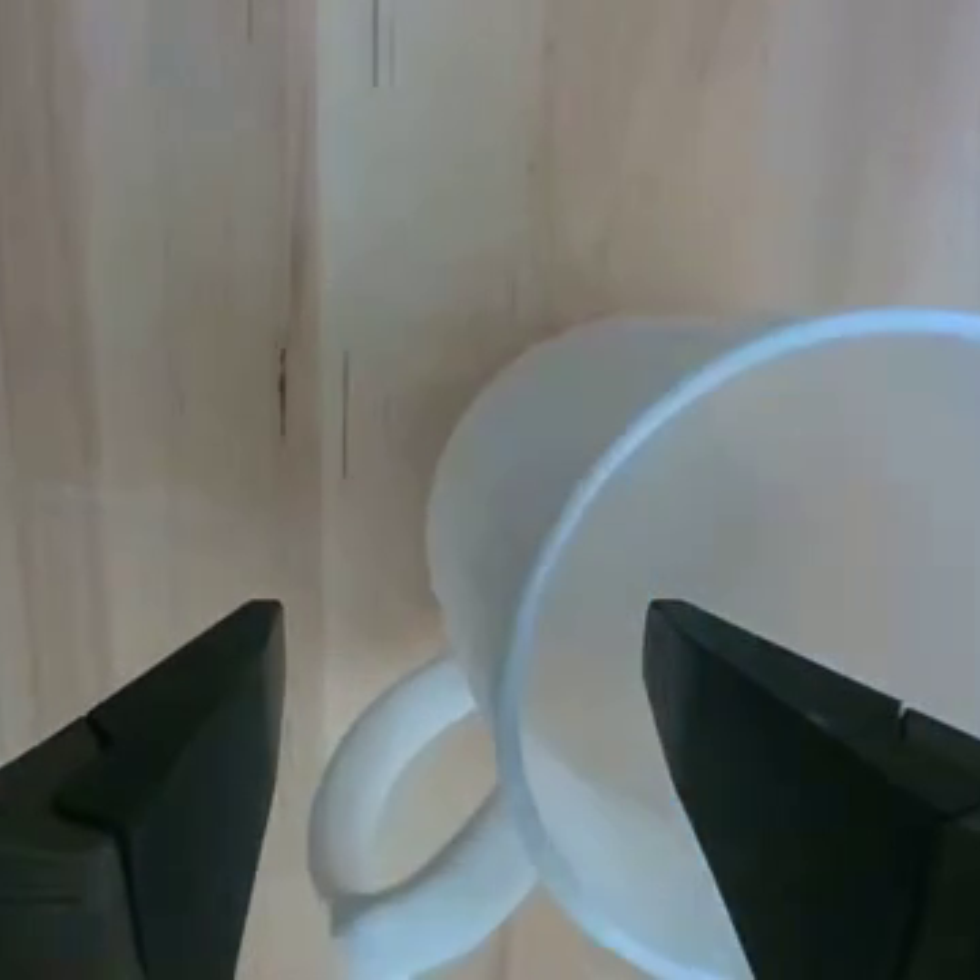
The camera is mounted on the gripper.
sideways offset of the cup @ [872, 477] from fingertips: 71 mm right.
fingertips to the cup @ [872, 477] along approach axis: 49 mm.
